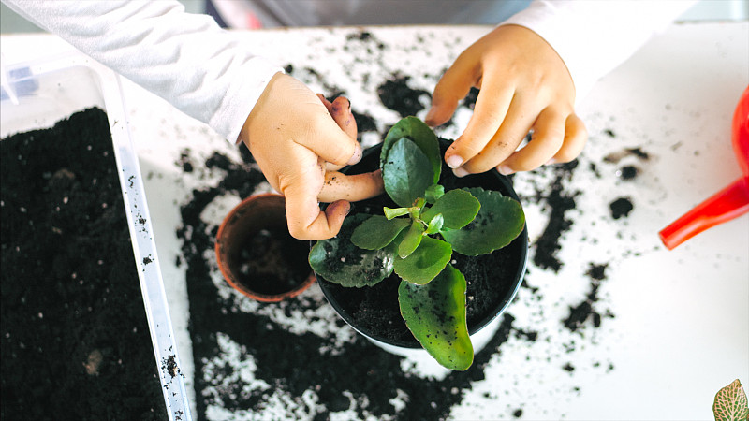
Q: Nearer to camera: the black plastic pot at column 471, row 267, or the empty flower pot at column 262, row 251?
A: For the black plastic pot at column 471, row 267 versus the empty flower pot at column 262, row 251, closer to the camera is the black plastic pot.
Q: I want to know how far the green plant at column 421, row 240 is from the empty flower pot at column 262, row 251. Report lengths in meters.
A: The distance separating the green plant at column 421, row 240 and the empty flower pot at column 262, row 251 is roughly 0.171 meters.
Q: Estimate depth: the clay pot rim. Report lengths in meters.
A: The clay pot rim is at a depth of 0.448 meters.
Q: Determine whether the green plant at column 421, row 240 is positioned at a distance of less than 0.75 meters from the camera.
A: Yes
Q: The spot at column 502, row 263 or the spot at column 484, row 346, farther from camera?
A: Between the spot at column 502, row 263 and the spot at column 484, row 346, the greater distance from the camera belongs to the spot at column 484, row 346.
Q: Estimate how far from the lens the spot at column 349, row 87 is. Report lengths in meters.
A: The distance between the lens and the spot at column 349, row 87 is 0.498 meters.
